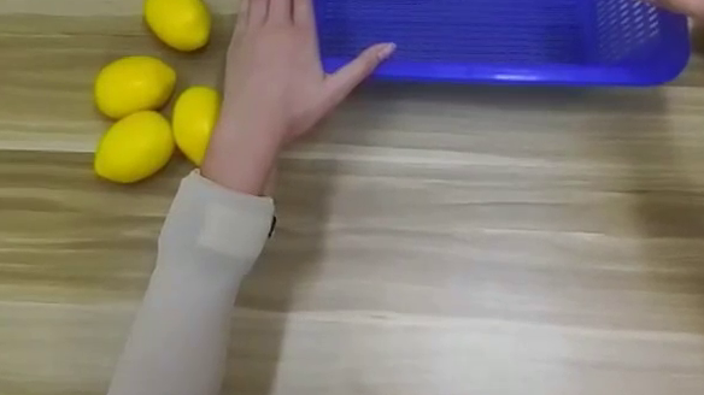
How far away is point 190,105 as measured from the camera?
0.56 meters

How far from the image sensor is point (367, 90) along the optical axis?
23.22 inches

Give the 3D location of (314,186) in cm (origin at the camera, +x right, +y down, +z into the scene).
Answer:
(-3.5, -1.2, 58.0)

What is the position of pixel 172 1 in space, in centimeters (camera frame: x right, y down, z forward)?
(-17.3, -18.7, 57.6)

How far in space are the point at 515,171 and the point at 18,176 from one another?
46.4 centimetres

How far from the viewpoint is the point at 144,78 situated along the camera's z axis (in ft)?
1.85

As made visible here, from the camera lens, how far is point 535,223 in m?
0.57

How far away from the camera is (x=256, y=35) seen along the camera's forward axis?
476 millimetres

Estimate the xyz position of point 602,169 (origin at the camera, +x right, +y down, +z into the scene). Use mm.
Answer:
(226, -28, 580)

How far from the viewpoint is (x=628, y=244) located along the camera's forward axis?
1.860 ft

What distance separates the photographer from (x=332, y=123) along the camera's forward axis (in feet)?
1.93

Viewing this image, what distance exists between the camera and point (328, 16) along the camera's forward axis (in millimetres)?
613

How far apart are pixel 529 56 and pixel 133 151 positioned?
37.7 centimetres

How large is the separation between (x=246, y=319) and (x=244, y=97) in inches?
8.34

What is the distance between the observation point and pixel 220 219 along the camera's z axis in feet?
1.40

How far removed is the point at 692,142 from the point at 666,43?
0.13 m
